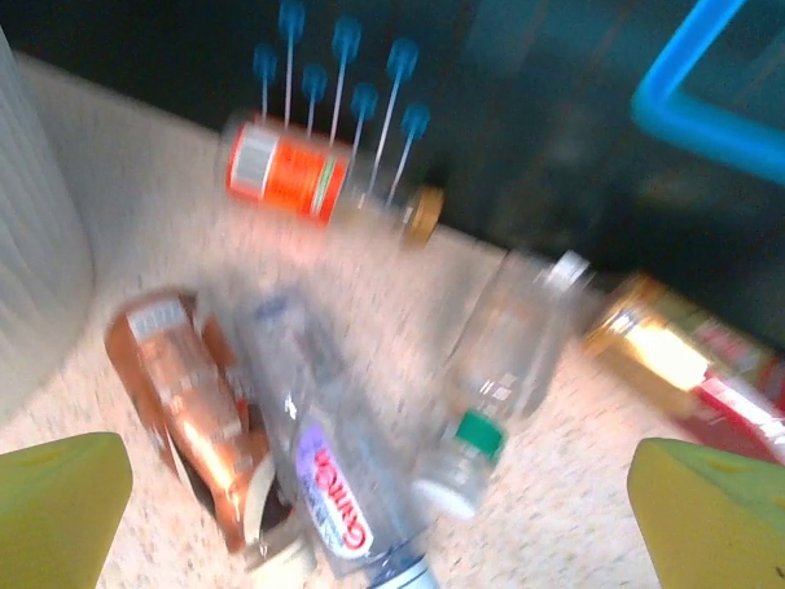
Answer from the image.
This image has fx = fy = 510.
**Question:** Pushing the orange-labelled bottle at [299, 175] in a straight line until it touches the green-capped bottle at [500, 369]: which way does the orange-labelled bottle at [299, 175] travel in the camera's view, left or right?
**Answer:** Right

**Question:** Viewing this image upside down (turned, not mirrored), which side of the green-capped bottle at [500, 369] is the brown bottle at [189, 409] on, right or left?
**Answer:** Right

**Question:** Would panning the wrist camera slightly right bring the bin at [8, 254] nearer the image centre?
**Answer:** No

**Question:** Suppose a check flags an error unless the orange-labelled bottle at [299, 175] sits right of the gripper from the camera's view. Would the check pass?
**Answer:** No

